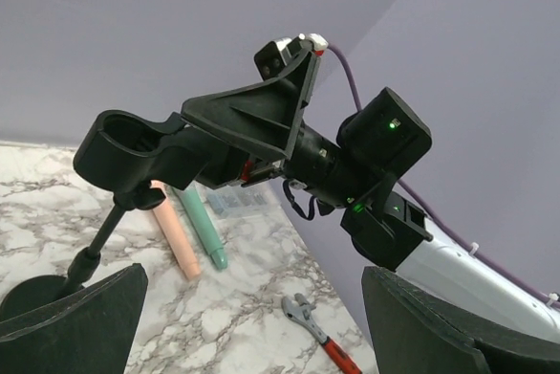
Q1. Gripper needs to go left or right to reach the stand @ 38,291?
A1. Left!

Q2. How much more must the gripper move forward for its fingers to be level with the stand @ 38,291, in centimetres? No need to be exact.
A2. Approximately 15 cm.

